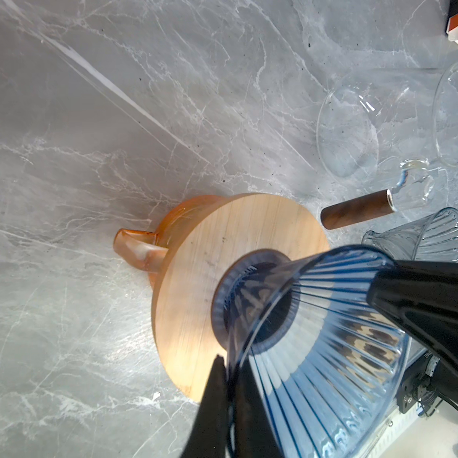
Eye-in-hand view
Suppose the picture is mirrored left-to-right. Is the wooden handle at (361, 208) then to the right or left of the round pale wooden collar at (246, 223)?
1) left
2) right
1) left
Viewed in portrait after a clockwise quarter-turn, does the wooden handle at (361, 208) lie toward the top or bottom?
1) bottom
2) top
1) bottom
